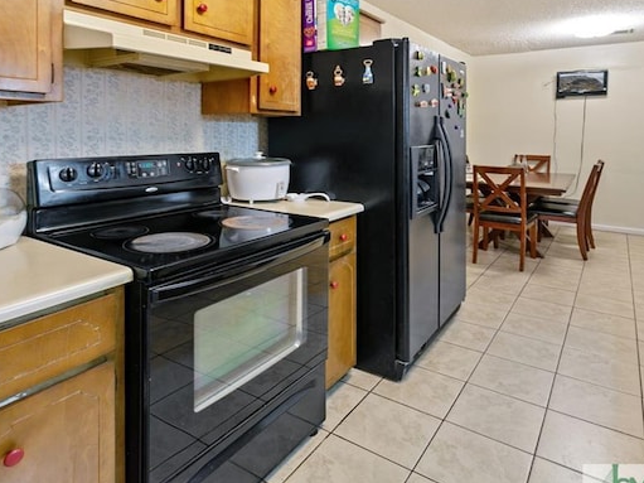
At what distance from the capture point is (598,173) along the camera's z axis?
15.1 feet

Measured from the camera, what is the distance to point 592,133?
5991 millimetres

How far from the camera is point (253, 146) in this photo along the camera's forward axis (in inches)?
99.3

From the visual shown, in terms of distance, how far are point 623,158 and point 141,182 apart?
5.96 m

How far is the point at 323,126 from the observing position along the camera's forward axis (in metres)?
2.34

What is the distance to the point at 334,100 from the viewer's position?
2.29 metres

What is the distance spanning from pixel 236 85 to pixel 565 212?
148 inches

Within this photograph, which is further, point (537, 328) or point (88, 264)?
point (537, 328)

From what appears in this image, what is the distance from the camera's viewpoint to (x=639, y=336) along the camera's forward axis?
9.56 ft

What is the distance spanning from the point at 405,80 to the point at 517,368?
5.08ft

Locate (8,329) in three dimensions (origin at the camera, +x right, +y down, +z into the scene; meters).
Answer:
(-0.61, 0.17, 0.92)

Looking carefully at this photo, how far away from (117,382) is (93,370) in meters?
0.09

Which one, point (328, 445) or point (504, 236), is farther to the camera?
point (504, 236)

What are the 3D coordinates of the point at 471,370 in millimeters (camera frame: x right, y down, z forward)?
(766, 659, 2471)

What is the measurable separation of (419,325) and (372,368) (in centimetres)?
32

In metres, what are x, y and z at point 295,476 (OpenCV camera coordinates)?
(-0.09, 0.82, 1.67)

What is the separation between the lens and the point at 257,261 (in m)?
1.44

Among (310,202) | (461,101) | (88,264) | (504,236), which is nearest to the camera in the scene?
(88,264)

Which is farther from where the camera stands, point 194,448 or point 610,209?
point 610,209

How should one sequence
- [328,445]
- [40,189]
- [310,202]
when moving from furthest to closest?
1. [310,202]
2. [328,445]
3. [40,189]

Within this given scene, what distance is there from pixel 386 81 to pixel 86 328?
5.30 feet

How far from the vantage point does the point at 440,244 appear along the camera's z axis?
8.77ft

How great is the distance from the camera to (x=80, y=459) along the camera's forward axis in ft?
3.56
